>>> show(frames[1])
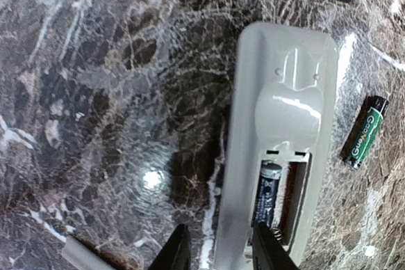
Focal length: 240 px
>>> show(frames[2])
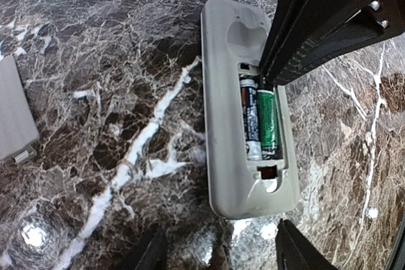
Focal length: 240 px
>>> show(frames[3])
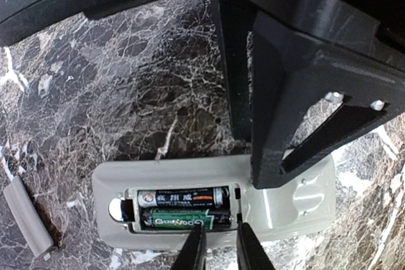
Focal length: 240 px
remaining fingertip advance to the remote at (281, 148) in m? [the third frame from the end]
0.019
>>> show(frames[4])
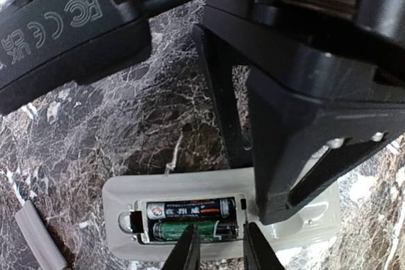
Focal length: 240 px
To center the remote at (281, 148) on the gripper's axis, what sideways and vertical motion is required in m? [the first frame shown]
0.025 right; 0.032 up
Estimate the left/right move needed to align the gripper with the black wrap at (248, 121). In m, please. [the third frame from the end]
0.013 right
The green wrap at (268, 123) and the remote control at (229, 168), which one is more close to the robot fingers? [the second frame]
remote control
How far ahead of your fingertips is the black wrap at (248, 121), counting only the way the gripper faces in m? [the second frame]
0.040
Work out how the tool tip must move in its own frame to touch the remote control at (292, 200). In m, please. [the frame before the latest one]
0.035 right; 0.000 up; 0.018 forward
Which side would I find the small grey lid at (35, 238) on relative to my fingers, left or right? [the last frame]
left
